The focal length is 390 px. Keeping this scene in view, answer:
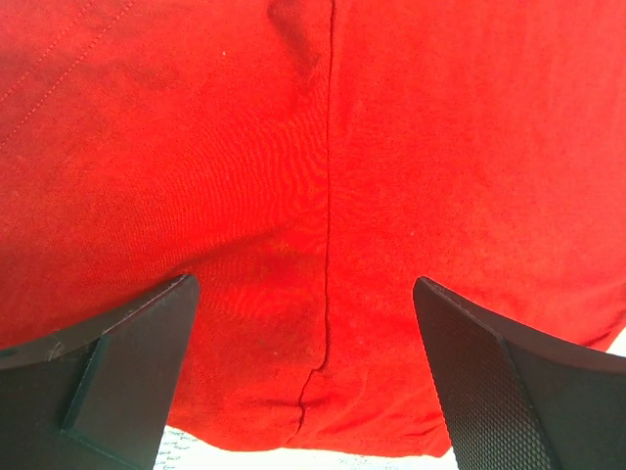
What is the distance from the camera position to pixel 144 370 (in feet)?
0.343

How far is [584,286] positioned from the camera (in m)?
0.296

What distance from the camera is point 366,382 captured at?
217 mm

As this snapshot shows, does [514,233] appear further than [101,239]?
Yes

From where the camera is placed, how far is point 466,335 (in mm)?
100

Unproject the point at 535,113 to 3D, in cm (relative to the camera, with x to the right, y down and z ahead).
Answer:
(13.3, -7.3, 22.0)

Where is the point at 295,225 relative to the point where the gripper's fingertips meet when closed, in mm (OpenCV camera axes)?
(-3, -24, 17)

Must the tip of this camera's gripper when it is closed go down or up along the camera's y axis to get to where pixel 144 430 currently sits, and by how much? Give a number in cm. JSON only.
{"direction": "down", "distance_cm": 3.5}

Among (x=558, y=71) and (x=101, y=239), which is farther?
(x=558, y=71)

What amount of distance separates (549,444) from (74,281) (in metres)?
0.139

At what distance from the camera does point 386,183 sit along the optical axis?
0.183m

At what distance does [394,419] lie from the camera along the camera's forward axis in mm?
240

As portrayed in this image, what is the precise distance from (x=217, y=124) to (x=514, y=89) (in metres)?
0.164

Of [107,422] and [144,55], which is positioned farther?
[144,55]

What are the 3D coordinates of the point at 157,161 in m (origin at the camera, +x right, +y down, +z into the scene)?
(-0.051, -0.027, 0.133)

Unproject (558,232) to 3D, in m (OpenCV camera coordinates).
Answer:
(0.173, -0.004, 0.259)

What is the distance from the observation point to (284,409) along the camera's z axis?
7.60 inches

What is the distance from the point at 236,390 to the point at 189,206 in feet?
0.289

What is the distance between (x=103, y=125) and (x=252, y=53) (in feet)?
0.187

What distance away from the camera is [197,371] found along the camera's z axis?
16.2cm

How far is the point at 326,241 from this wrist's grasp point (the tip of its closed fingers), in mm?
34

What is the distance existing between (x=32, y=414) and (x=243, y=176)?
10.3cm

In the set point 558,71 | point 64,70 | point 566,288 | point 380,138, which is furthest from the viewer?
point 566,288

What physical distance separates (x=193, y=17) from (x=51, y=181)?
0.228ft

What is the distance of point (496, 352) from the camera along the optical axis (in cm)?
8.4

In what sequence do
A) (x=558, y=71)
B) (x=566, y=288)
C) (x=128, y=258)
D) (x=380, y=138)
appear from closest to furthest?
(x=128, y=258) < (x=380, y=138) < (x=558, y=71) < (x=566, y=288)

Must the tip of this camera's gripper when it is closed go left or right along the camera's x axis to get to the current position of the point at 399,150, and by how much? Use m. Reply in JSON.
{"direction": "right", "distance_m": 0.046}
